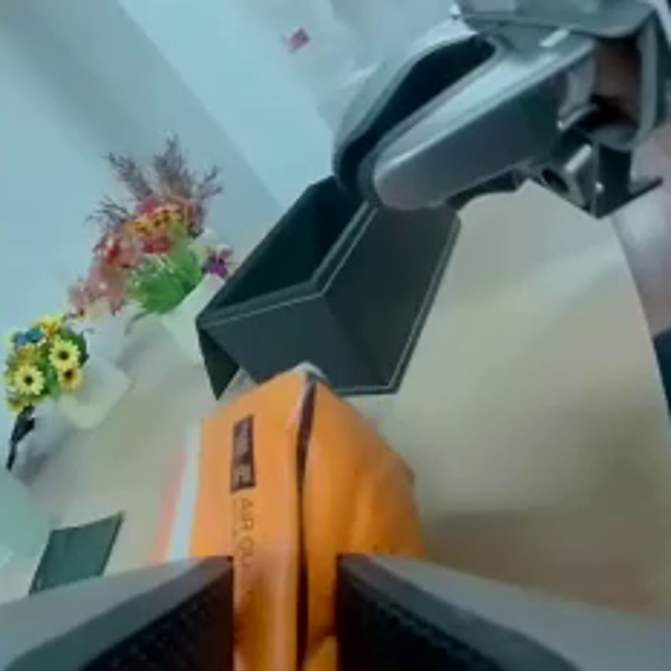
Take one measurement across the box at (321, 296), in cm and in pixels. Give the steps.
Actual size ~ 14.5 cm
Edges: (240, 266), (418, 332)
Apparent size = sqrt((418 - 240)**2 + (332 - 266)**2) = 190 px
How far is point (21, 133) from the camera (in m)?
0.979
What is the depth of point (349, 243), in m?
0.259
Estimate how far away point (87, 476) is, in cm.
47.5
